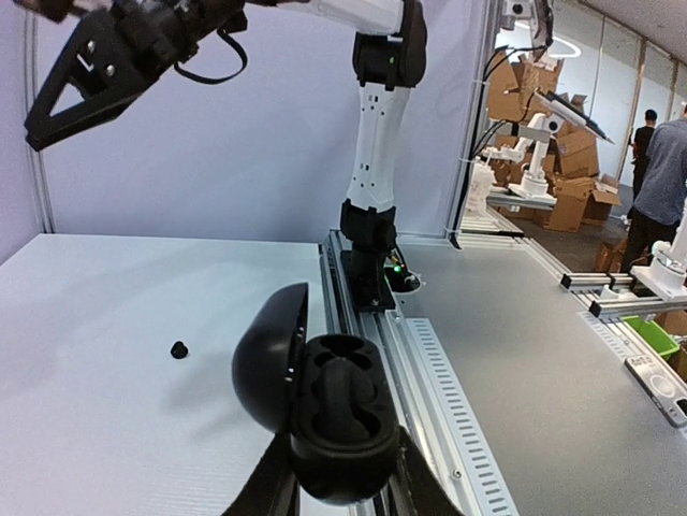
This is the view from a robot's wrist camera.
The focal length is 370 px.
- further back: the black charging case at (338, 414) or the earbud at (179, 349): the earbud
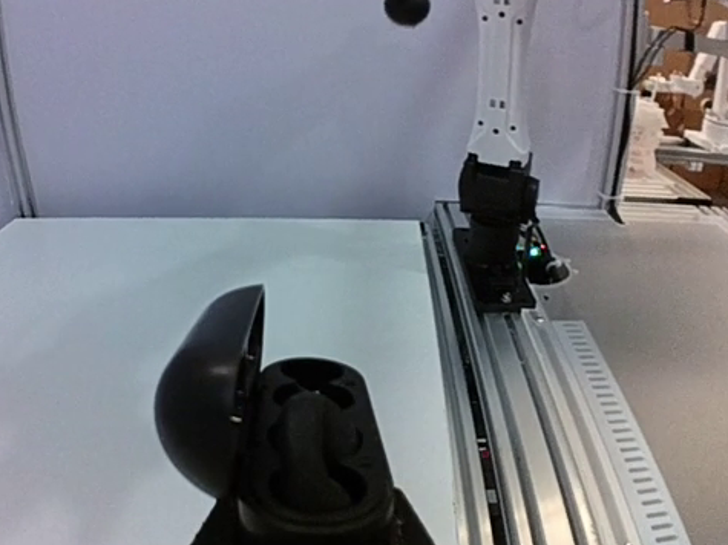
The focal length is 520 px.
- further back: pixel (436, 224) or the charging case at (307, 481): pixel (436, 224)
